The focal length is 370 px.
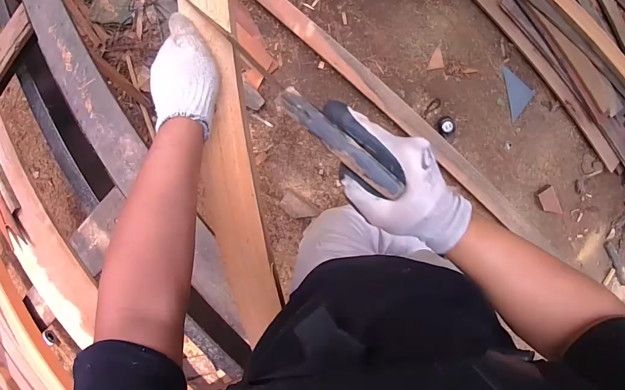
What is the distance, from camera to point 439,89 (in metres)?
1.222

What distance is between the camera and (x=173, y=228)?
0.321 metres

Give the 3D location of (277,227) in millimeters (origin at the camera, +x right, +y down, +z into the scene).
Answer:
(-133, 125, 1392)

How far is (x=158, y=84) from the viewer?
0.394 m

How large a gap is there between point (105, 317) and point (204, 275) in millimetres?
359

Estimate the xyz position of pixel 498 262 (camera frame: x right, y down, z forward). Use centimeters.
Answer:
(17.0, 6.8, 31.2)

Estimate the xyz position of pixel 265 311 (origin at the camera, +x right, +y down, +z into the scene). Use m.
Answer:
(-0.071, 0.173, 0.525)

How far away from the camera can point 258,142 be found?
51.88 inches

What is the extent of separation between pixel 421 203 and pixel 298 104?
0.456ft

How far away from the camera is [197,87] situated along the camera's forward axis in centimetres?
38.1

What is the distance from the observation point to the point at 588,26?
97.4cm

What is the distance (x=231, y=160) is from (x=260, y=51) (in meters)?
0.923

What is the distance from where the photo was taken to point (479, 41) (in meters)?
1.155

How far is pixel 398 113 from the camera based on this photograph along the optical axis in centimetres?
117.8

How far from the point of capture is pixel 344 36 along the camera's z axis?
1215mm

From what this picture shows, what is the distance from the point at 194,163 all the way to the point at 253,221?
13.2 centimetres
